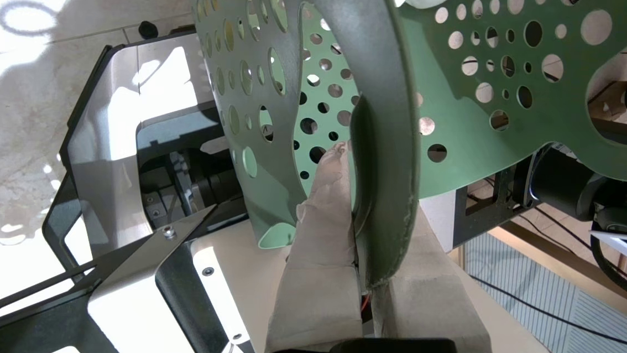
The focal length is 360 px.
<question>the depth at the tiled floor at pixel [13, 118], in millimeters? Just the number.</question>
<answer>669</answer>
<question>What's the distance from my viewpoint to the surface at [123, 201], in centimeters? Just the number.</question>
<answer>52.9</answer>
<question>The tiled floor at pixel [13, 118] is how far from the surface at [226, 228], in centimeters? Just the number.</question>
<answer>52.6</answer>
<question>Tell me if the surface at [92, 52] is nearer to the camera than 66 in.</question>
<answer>Yes</answer>
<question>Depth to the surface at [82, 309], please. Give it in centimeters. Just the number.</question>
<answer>39.3</answer>
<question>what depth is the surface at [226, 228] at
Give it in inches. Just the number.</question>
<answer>17.2</answer>
